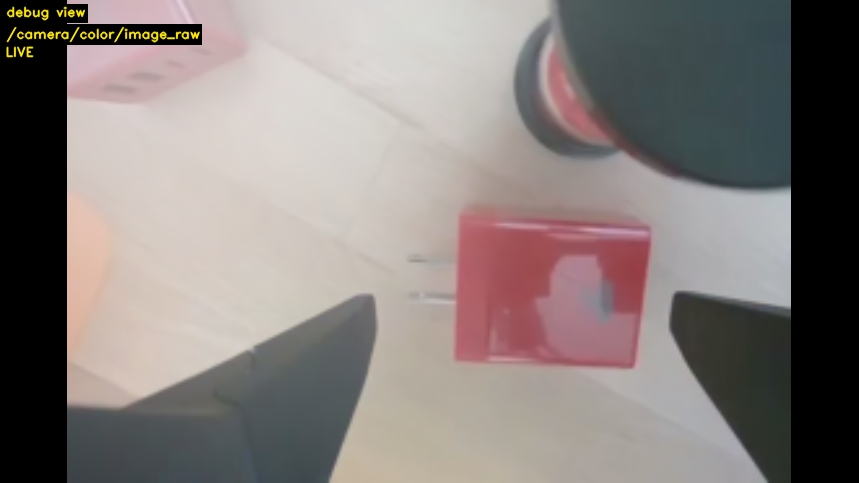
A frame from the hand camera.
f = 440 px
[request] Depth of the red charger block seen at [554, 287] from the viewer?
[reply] 13 cm.
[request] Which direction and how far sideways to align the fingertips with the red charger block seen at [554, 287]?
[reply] 1 cm to the right.
